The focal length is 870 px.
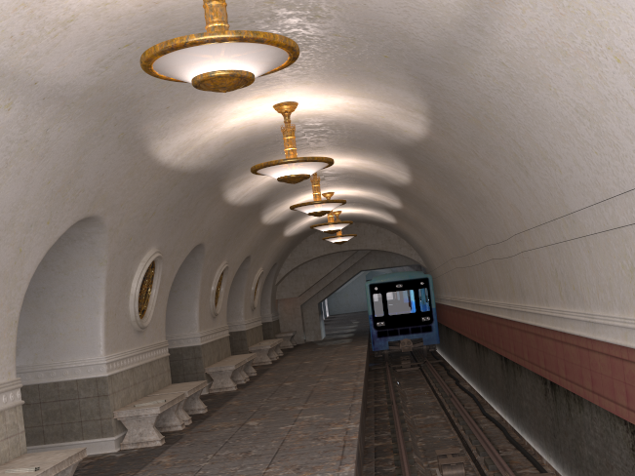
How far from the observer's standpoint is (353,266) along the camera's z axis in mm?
31985

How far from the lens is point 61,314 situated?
11.1 m

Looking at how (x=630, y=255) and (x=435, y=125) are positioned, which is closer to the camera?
(x=630, y=255)

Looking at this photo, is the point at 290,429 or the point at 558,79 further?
the point at 290,429

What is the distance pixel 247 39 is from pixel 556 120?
271 cm

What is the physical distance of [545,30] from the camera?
5.44 meters

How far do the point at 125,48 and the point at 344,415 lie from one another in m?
6.53

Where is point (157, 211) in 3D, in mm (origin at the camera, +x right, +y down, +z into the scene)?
(-2174, -360, 11915)

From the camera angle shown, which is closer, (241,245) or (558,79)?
(558,79)

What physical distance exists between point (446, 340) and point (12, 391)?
69.4ft

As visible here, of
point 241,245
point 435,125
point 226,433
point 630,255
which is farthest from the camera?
point 241,245

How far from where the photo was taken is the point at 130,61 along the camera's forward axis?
733cm

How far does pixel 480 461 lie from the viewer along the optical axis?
12554mm

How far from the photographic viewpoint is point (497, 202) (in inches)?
430

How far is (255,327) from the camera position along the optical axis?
24.8m

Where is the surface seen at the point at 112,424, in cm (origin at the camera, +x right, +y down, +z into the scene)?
(-261, 239, 1106)

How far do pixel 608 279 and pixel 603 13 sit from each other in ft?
10.9

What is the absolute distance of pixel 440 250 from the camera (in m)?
21.6

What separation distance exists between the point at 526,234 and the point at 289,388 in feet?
23.6

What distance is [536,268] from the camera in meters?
10.5

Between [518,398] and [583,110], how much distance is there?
29.3ft

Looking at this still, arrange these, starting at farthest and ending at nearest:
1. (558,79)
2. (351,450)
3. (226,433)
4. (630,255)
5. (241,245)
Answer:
(241,245) > (226,433) > (351,450) > (630,255) > (558,79)

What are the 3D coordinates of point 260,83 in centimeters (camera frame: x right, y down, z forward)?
(-60, -164, 932)
